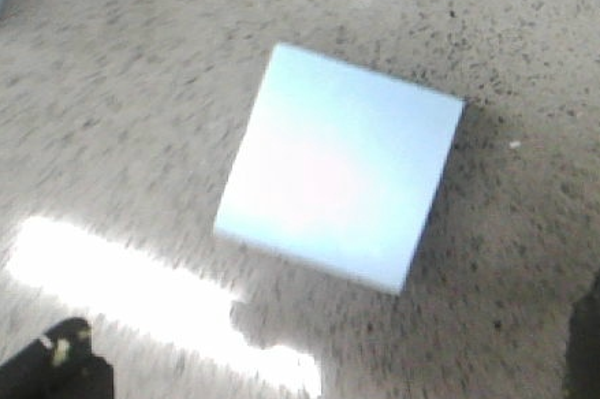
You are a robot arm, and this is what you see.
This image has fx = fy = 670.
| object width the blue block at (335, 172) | 0.057 m. |
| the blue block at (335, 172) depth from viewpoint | 0.192 m. |
